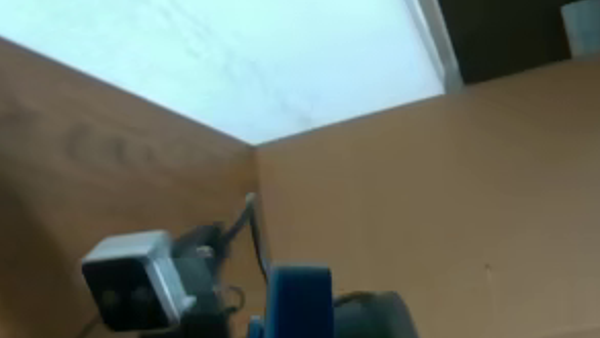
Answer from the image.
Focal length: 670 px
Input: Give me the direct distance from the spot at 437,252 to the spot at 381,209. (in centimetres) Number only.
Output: 11.6
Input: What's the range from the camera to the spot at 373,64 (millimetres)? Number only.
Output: 904
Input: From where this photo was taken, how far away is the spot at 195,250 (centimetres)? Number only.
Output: 32.0
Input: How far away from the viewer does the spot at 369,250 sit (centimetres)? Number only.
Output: 111.9
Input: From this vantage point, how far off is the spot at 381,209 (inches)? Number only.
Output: 44.2
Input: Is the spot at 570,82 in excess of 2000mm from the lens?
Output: No
